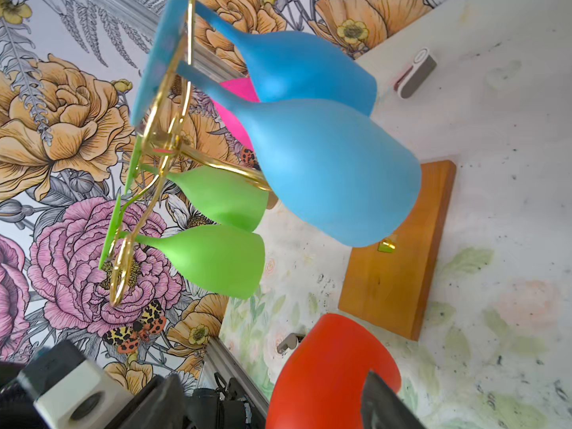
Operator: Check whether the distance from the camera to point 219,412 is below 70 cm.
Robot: yes
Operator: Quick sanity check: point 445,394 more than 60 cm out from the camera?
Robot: no
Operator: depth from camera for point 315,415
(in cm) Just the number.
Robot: 17
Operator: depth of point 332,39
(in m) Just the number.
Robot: 0.63
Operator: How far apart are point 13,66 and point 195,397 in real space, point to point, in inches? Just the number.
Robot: 30
